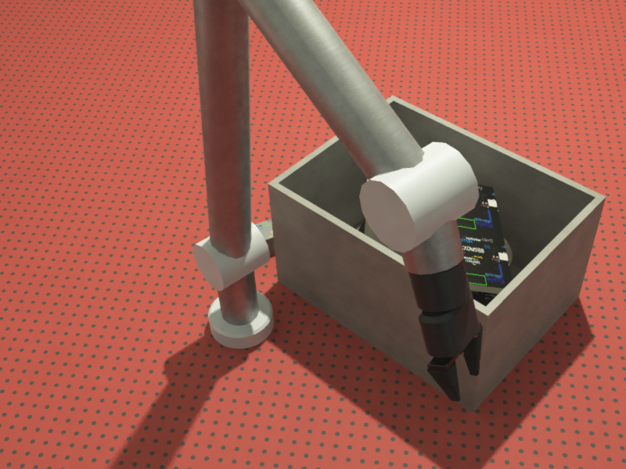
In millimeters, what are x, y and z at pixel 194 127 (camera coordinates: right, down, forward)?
(-247, -224, 1759)

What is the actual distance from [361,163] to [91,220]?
879 mm

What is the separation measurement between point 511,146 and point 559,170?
0.11m

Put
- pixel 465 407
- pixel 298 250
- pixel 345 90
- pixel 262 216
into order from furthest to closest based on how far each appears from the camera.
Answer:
pixel 262 216, pixel 298 250, pixel 465 407, pixel 345 90

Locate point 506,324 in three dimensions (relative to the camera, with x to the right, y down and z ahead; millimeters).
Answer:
(266, 124, 1159)

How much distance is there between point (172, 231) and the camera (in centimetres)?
153.5

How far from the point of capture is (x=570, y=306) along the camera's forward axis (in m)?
1.37

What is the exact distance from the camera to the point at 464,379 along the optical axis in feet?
3.94

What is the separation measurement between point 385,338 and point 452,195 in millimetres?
535

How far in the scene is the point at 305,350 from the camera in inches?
52.29

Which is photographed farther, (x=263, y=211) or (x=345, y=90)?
(x=263, y=211)

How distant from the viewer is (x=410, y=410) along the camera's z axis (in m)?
1.24

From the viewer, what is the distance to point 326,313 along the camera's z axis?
137.7 cm

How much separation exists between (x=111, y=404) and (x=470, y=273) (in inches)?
22.43

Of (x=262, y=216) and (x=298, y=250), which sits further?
(x=262, y=216)

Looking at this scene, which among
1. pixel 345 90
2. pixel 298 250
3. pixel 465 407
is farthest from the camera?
pixel 298 250

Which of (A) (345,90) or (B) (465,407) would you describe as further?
(B) (465,407)

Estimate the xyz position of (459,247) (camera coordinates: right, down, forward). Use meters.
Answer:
(0.144, 0.013, 0.826)

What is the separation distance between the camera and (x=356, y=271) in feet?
4.08

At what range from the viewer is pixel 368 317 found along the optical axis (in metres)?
1.29

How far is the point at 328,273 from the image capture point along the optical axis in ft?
4.28

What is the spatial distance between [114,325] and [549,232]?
0.72 metres

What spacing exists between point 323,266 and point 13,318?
53.0 centimetres
